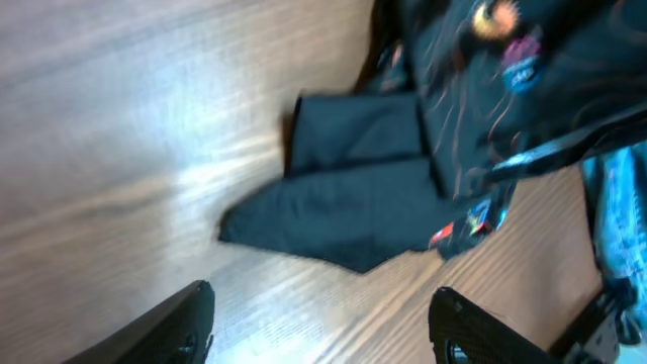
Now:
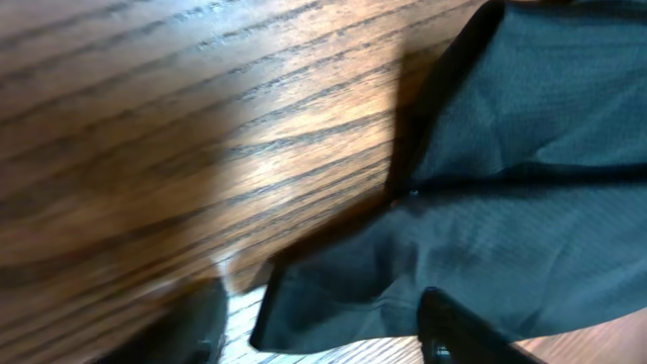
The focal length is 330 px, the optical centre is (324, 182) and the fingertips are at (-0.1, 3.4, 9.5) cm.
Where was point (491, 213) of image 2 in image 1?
[330, 178]
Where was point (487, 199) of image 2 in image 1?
[326, 174]
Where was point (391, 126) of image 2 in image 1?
[280, 145]
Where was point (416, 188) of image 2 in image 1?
[294, 170]
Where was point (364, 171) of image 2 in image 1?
[270, 165]
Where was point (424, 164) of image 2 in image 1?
[293, 161]
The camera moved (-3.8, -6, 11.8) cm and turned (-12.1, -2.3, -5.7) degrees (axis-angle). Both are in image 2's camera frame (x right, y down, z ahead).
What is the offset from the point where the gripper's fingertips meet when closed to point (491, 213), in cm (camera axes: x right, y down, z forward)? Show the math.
Same point in image 1: (330, 178)
Lens distortion: small
Without the rotation = (330, 178) rotated by (12.1, 2.3, 5.7) degrees = (348, 108)
Disparity in x = 348 - 491 = -143 px
Pixels from centre = 348 - 324 = 24 px
Depth = (focal length * move right - pixels from centre * move ahead) / disparity = (330 * (-3.8) - 24 * 11.8) / (-143) = (-1254 - 283.2) / (-143) = -1537.2 / (-143) = 10.7 cm
Right of the camera = (x - centre x) * depth / focal length = (491 - 324) * 10.7 / 330 = 5.4 cm
Down from the camera = (y - centre y) * depth / focal length = (213 - 182) * 10.7 / 330 = 1.0 cm
Offset = (right, down, depth) - fingertips = (5.4, 1.0, 10.7) - (-0.1, 3.4, 9.5) = (5.5, -2.4, 1.2) cm
Would closing now pinch that exact spot? no
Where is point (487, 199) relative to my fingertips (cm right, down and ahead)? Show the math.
Same point in image 1: (326, 174)
Lens distortion: small
Without the rotation = (326, 174) rotated by (12.1, 2.3, 5.7) degrees = (344, 104)
Disparity in x = 344 - 487 = -143 px
Pixels from centre = 344 - 324 = 20 px
Depth = (focal length * move right - pixels from centre * move ahead) / disparity = (330 * (-3.8) - 20 * 11.8) / (-143) = (-1254 - 236) / (-143) = -1490 / (-143) = 10.4 cm
Right of the camera = (x - centre x) * depth / focal length = (487 - 324) * 10.4 / 330 = 5.1 cm
Down from the camera = (y - centre y) * depth / focal length = (199 - 182) * 10.4 / 330 = 0.5 cm
Offset = (right, down, depth) - fingertips = (5.1, 0.5, 10.4) - (-0.1, 3.4, 9.5) = (5.2, -2.9, 0.9) cm
Would closing now pinch that exact spot? no
